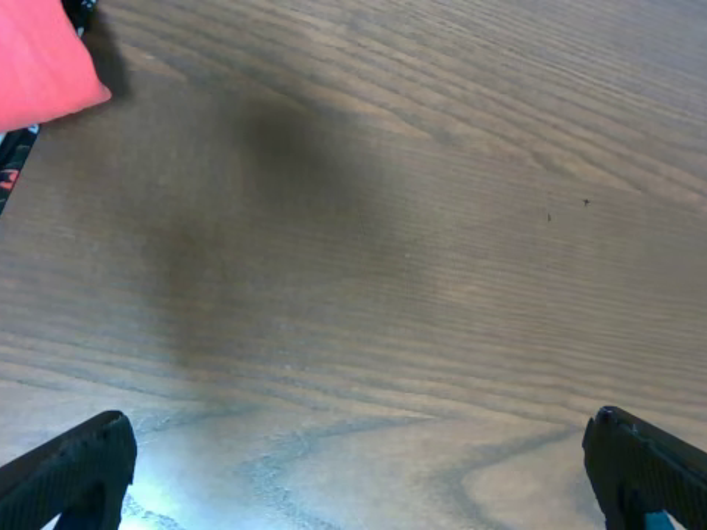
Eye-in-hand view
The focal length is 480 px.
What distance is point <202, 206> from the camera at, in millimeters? 272 mm.
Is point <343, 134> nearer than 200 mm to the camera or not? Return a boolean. False
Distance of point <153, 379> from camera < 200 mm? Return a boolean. False
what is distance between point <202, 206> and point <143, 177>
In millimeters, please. 35 mm.
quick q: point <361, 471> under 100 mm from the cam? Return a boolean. False
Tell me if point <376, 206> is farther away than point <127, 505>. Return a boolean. True
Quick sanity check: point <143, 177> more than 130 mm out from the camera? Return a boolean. True
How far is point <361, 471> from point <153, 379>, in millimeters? 125 mm.
